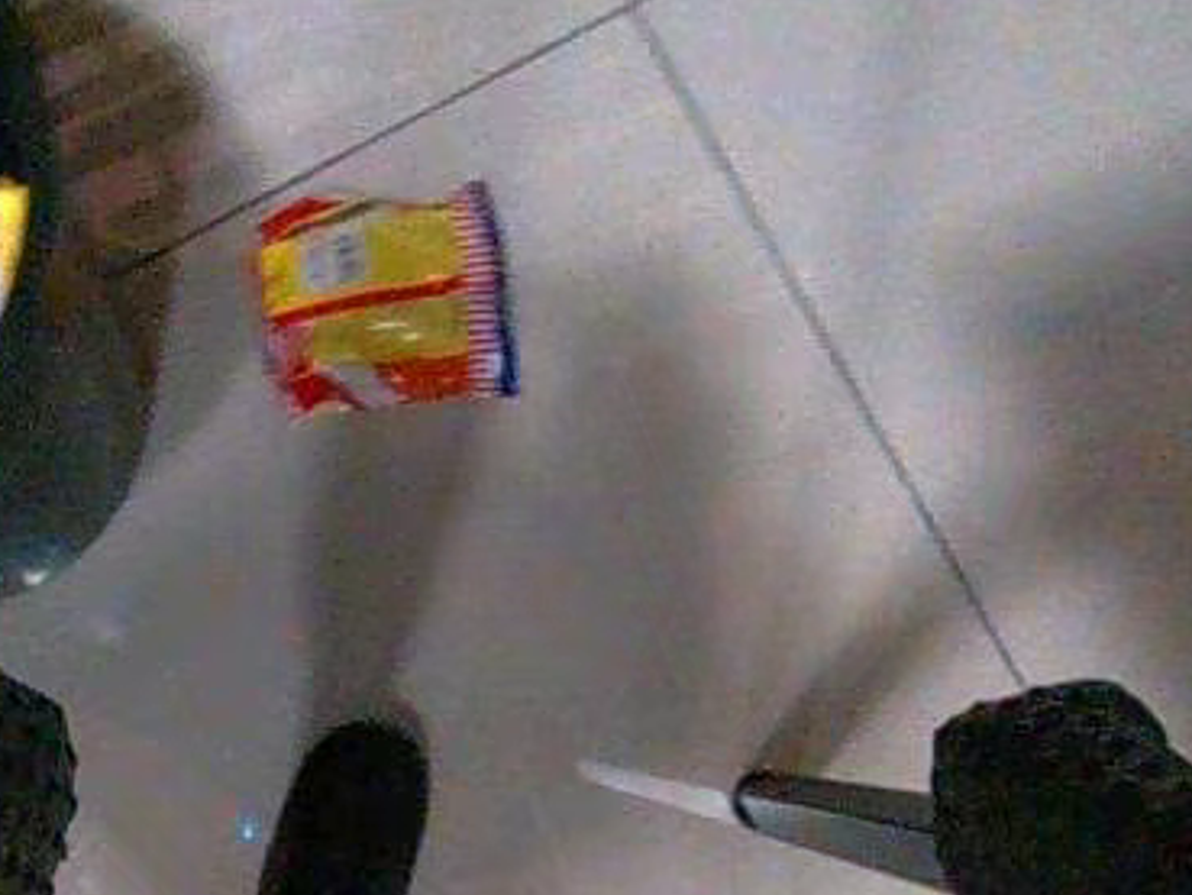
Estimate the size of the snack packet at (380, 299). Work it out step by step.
Actual span ≈ 11.1 cm
Edges: (263, 311), (504, 287)
Apparent span = sqrt((504 - 263)^2 + (311 - 287)^2) = 242 px
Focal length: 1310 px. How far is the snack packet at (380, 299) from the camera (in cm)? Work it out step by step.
Distance = focal length * actual span / apparent span = 1310 * 11.1 / 242 = 60.1 cm
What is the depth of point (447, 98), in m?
0.62
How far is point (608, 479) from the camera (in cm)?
61.5
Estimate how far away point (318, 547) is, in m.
0.61
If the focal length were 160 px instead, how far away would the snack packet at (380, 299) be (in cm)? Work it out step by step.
Distance = focal length * actual span / apparent span = 160 * 11.1 / 242 = 7.3 cm
